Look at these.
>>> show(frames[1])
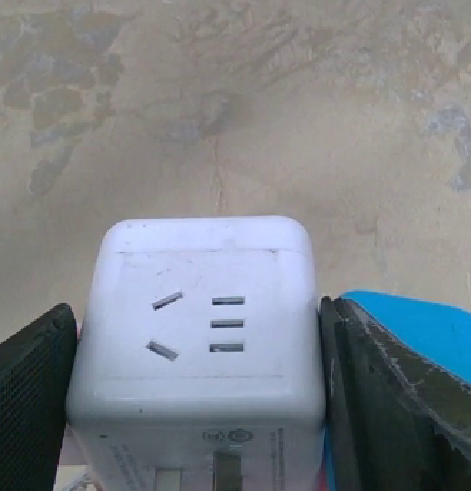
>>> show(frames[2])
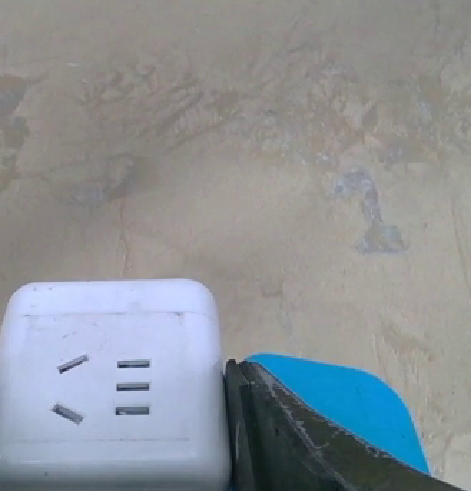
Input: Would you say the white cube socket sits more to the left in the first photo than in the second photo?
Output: no
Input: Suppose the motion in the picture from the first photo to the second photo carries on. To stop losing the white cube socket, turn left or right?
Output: left
